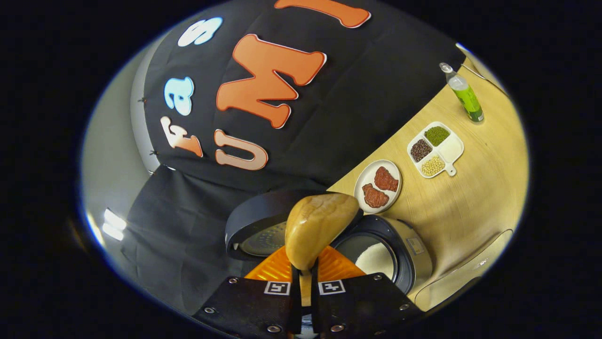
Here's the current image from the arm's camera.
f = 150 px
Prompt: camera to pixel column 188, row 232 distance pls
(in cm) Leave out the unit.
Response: 82.1

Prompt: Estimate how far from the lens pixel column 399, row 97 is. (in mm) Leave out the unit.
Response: 371

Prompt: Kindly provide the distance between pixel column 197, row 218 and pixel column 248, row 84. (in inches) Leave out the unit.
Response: 39.9

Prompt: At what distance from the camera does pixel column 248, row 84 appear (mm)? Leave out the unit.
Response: 396

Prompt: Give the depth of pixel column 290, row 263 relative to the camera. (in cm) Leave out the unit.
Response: 9.2

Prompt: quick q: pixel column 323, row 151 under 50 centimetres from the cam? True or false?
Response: false

